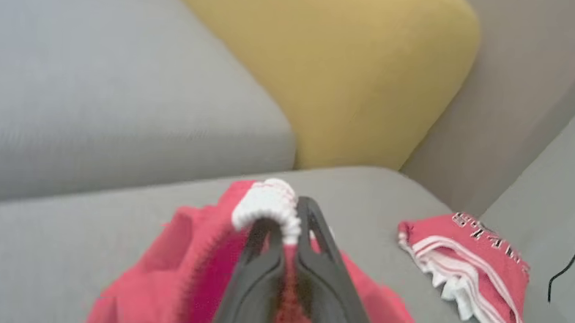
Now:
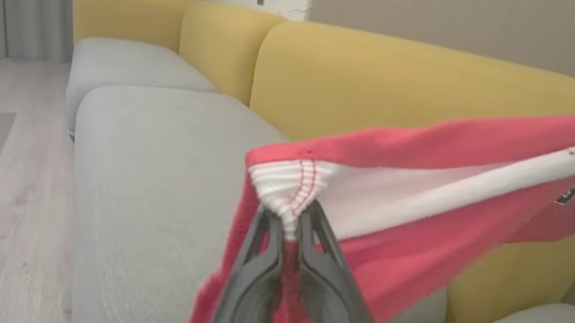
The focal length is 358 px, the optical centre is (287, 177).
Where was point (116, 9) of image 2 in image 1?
out of view
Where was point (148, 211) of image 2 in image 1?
[7, 28]
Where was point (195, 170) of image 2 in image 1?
[68, 6]
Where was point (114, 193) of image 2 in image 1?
out of view
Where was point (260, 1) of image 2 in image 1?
out of view
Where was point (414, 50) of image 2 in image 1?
out of view
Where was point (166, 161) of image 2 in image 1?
out of view
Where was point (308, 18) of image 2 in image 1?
out of view
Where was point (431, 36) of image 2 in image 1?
out of view
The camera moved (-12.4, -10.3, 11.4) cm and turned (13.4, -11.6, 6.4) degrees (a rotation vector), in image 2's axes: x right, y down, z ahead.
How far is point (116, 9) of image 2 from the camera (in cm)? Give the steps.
Same point in image 1: out of view, so can't triangulate
Depth by eye: about 219.9 cm
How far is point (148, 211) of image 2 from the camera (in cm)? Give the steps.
Same point in image 1: (7, 28)
Lens distortion: too large to triangulate
Depth by eye: about 56.0 cm
